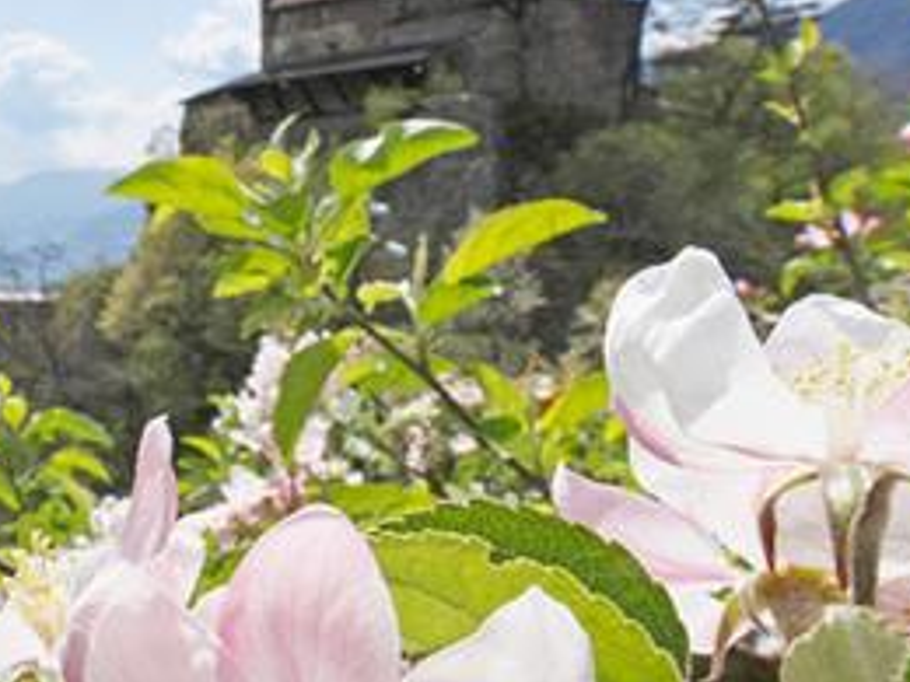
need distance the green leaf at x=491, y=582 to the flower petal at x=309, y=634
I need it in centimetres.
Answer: I get 1.8 cm.
